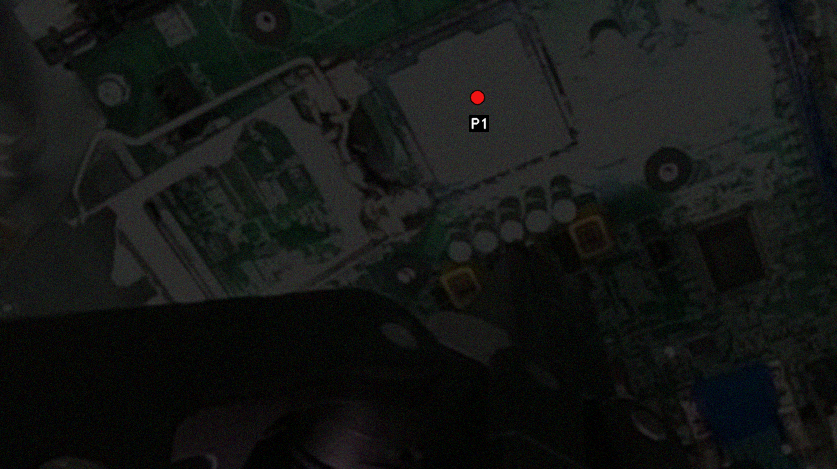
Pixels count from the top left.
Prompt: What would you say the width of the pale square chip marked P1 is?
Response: ~1.3 inches.

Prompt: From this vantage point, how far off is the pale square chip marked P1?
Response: ~9.1 inches.

